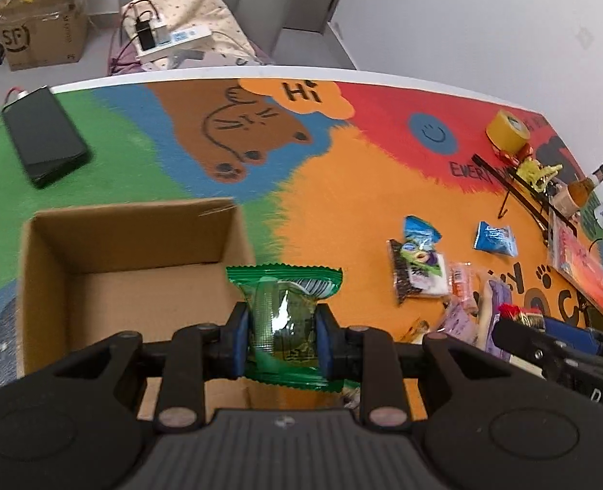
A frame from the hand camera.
Operator: Find the distance between the yellow tape roll located at <508, 129> and the camera. Tell me briefly.
Robot: It's roughly 55.4 cm from the lens.
Operator: Estimate the camera's range to the cardboard box located at <45, 289>. Tell me briefly.
Robot: 21.3 cm from the camera.
Operator: Estimate the distance from the camera to the spot at pixel <530, 12>. Tell me briefly.
Robot: Maybe 75.7 cm.
Operator: Work out how far the green snack packet located at <284, 315> is from the camera's viewpoint. Tell me briefly.
Robot: Roughly 13.7 cm from the viewpoint.
Operator: camera to the mat located at <359, 192> distance pls
Tell me briefly.
Robot: It's roughly 43.0 cm from the lens.
Operator: Report the depth value at the spot at pixel <74, 133>. Tell me briefly.
Robot: 33.5 cm, roughly.
